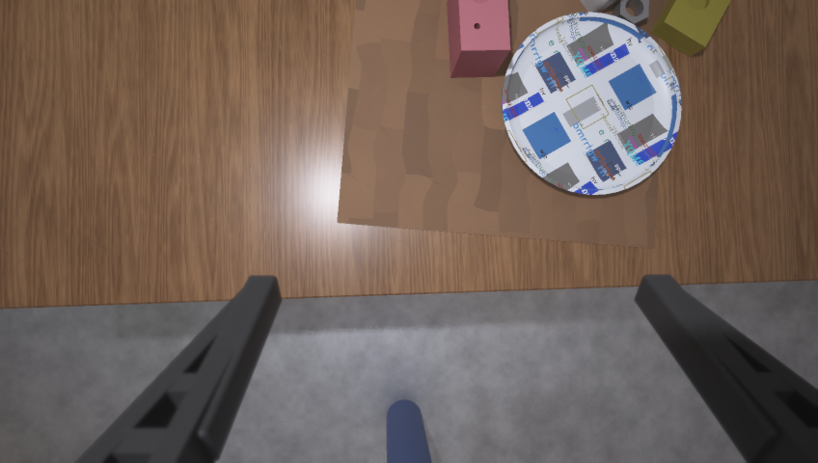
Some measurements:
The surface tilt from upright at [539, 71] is 90 degrees.
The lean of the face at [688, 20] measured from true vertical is 90 degrees.
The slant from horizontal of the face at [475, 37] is 0 degrees.
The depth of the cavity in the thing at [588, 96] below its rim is 0.5 inches.
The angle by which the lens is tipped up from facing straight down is 4 degrees.
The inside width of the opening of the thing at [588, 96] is 7.4 inches.
